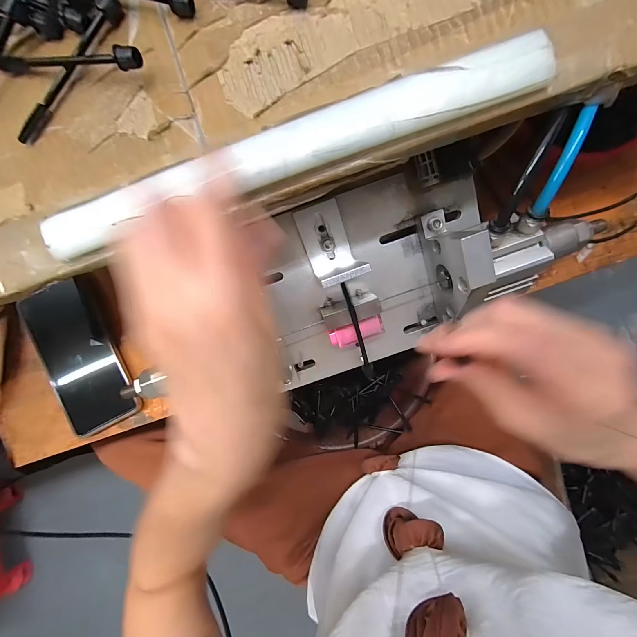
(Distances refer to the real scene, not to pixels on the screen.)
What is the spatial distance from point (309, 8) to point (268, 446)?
24.7 centimetres

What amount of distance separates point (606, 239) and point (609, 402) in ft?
0.888

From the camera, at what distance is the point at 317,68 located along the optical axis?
168mm

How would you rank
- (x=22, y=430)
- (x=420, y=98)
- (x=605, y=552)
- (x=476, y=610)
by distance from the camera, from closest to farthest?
(x=420, y=98)
(x=476, y=610)
(x=22, y=430)
(x=605, y=552)

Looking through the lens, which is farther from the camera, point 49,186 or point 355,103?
point 49,186

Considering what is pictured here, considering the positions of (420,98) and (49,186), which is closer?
(420,98)

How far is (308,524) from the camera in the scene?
0.384m

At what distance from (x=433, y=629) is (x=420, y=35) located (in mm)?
361

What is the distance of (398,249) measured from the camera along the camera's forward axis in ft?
0.858

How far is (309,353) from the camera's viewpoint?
0.927 ft

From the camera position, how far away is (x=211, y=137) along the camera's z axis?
17.2 cm

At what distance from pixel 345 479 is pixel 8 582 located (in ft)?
4.907

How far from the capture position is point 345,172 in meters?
0.168

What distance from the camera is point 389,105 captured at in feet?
0.498

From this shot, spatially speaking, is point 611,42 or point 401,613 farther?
point 401,613

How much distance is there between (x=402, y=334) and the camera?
283 mm

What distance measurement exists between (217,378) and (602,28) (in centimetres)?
27.0

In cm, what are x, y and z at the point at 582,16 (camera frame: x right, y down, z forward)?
(14.4, -16.5, 15.8)

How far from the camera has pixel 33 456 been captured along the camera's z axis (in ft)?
1.057

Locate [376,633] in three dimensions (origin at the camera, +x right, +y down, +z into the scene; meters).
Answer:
(0.042, 0.224, 0.206)

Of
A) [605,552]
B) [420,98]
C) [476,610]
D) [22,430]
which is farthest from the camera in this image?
[605,552]

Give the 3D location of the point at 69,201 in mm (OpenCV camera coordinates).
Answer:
(-149, -70, 173)
